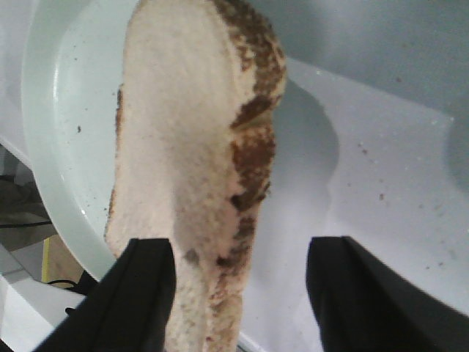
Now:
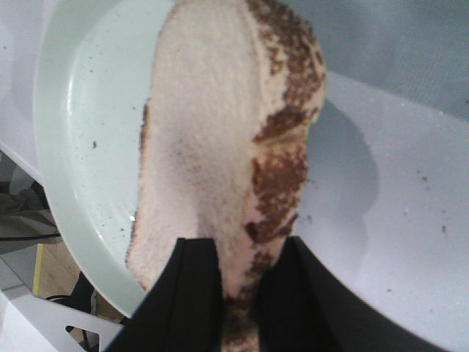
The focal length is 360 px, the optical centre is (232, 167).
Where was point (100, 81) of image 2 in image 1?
[82, 68]
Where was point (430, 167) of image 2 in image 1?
[369, 141]
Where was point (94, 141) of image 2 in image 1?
[79, 126]
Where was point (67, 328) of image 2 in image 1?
[67, 310]
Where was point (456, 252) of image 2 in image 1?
[393, 219]
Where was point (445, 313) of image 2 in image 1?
hidden
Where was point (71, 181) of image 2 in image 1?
[59, 164]
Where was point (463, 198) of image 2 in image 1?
[398, 169]
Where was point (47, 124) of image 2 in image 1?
[35, 110]
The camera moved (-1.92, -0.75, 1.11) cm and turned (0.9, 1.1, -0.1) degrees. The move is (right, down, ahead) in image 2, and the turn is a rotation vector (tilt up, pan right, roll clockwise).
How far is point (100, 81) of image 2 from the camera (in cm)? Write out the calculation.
Same point in image 1: (82, 68)
Lens distortion: small
Without the rotation = (82, 68) rotated by (-0.9, -1.1, 0.1) degrees = (75, 73)
Shift in x = 75 - 100 = -25 px
Pixels from centre = 75 - 232 = -157 px
Depth = (focal length · move right - pixels from centre · move ahead) / shift = (360 · (-1.92) - (-157) · 1.11) / (-25) = (-691.2 - (-174.27)) / (-25) = -516.93 / (-25) = 20.7 cm
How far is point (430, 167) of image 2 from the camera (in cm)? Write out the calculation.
Same point in image 1: (369, 141)
Lens distortion: small
Without the rotation = (369, 141) rotated by (-0.9, -1.1, 0.1) degrees = (361, 147)
Shift in x = 361 - 430 = -69 px
Pixels from centre = 361 - 232 = 129 px
Depth = (focal length · move right - pixels from centre · move ahead) / shift = (360 · (-1.92) - 129 · 1.11) / (-69) = (-691.2 - 143.19) / (-69) = -834.39 / (-69) = 12.1 cm
